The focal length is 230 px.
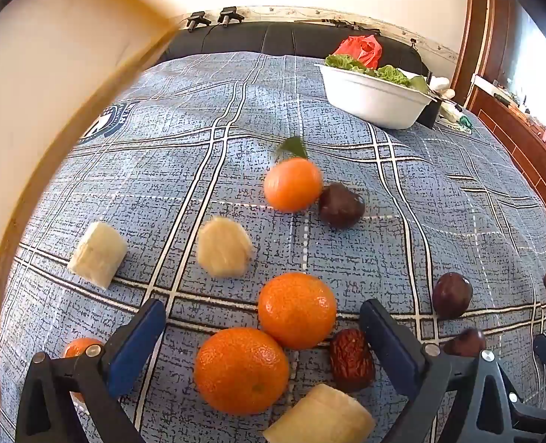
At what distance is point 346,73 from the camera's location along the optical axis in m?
0.181

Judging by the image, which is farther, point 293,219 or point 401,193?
point 401,193

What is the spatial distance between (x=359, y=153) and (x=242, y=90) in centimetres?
17.9

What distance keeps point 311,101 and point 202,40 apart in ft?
4.444

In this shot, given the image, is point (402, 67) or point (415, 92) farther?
point (402, 67)

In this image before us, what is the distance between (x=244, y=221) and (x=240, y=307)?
0.188ft

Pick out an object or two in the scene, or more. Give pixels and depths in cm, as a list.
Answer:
- dark plum (341,205): 13.5 cm
- wrinkled red jujube (351,359): 8.2 cm
- peeled banana chunk (320,426): 5.1 cm
- leafy mandarin (293,184): 13.0 cm

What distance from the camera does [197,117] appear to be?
0.727 feet

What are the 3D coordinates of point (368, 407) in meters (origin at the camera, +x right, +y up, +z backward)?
(0.048, -0.090, -0.077)

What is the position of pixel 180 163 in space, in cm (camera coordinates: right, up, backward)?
(-8.1, 5.3, -18.7)

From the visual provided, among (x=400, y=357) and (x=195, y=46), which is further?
(x=195, y=46)

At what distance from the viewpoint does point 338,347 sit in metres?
0.088

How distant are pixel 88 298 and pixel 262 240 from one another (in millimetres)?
121

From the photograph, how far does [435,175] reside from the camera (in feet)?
0.542

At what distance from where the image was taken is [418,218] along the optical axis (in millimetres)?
153

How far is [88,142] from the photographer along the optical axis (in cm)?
22.8

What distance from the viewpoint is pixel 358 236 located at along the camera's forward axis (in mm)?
143

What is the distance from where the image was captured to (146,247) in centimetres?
13.2
